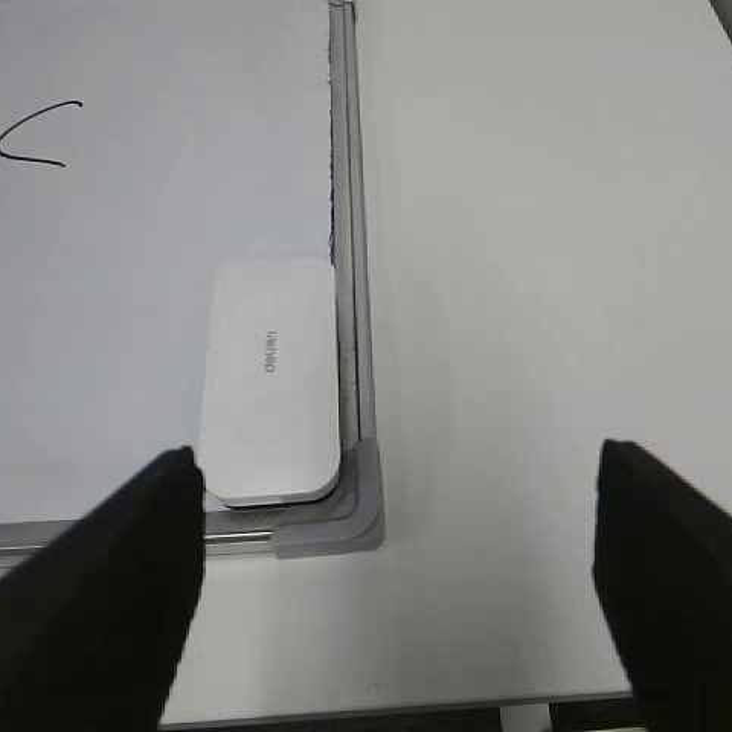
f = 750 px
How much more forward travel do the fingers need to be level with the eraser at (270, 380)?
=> Close to 21.3 centimeters.
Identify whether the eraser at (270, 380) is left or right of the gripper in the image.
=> Left.
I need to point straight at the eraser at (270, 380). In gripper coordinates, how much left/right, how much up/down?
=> It's 5.6 centimeters to the left and 9.0 centimeters down.
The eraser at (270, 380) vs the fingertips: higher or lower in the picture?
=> In the picture, the eraser at (270, 380) appears higher than the fingertips.
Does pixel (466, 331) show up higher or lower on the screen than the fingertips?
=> In the image, pixel (466, 331) appears higher than the fingertips.
